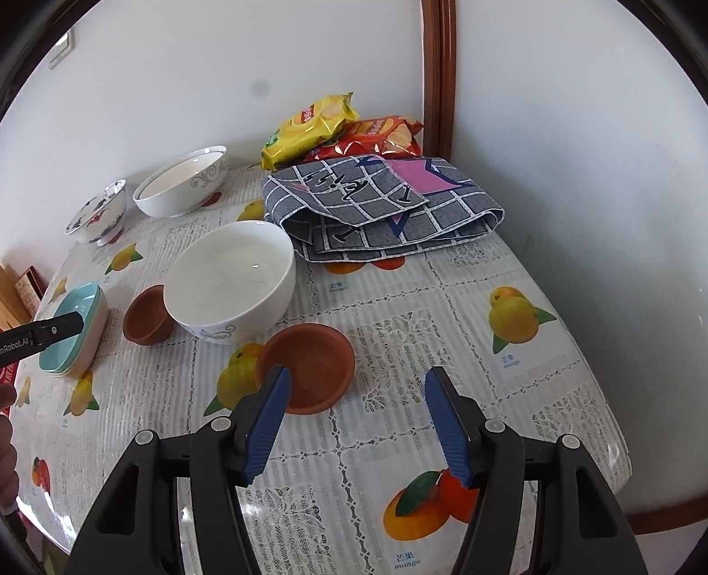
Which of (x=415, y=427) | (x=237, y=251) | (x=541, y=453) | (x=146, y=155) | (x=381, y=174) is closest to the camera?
(x=541, y=453)

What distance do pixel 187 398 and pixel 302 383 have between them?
0.11 meters

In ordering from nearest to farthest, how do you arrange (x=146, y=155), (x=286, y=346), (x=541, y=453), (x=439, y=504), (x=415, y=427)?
(x=541, y=453) → (x=439, y=504) → (x=415, y=427) → (x=286, y=346) → (x=146, y=155)

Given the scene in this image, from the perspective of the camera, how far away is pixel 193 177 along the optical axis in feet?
1.13

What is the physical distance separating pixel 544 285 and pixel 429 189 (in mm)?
259

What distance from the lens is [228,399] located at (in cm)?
19.4

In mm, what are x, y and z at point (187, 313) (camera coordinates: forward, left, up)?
(204, 142, -21)

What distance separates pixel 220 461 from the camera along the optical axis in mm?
56

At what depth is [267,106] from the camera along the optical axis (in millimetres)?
456

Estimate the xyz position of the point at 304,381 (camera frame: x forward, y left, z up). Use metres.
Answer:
(0.193, 0.037, -0.069)

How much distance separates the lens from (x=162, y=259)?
1.067 feet

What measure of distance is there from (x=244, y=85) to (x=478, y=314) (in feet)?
1.88

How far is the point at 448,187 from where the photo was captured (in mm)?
315

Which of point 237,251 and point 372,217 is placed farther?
point 372,217

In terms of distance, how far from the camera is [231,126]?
463mm

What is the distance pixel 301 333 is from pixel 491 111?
0.49 m

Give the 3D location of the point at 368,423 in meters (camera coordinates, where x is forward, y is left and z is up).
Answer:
(0.178, -0.010, -0.095)

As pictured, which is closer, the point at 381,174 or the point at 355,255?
the point at 355,255

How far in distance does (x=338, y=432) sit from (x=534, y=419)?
15.1 cm

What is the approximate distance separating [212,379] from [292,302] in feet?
0.34

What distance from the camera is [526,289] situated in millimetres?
246

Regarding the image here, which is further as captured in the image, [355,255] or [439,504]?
[355,255]

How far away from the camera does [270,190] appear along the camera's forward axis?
0.30 meters
